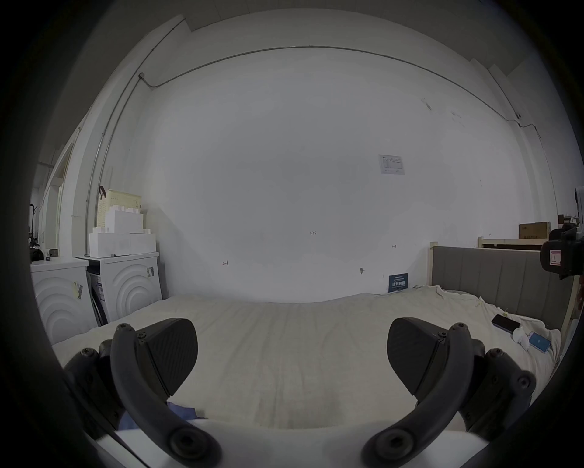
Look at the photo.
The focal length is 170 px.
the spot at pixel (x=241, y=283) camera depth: 1190 mm
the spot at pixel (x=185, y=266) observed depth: 1224 mm
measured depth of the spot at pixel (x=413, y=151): 1142 mm
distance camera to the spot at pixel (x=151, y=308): 793 mm
